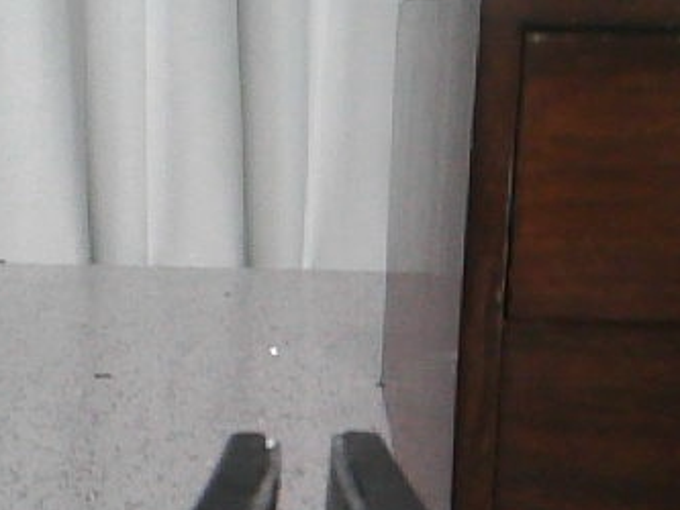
Which is the far one, point x=603, y=358 or point x=244, y=66? Return JSON. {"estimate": "point x=244, y=66"}
Which is the far one, point x=529, y=323 or point x=319, y=237? Return JSON. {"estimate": "point x=319, y=237"}
Which is the far one, point x=578, y=366 or point x=135, y=425? Return JSON. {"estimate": "point x=135, y=425"}
Is the gap between the camera and point x=674, y=409 smaller than 50 centimeters? Return JSON. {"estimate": true}
How far do you reckon point x=578, y=366 is from point x=244, y=66, in centimeters? Return JSON. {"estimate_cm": 54.7}
distance point x=529, y=323 and point x=603, y=358
(in centimeters) Return JSON. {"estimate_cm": 2.3}
What distance separates point x=135, y=425 from point x=319, y=237, in centimeters? Return JSON. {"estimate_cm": 33.7}
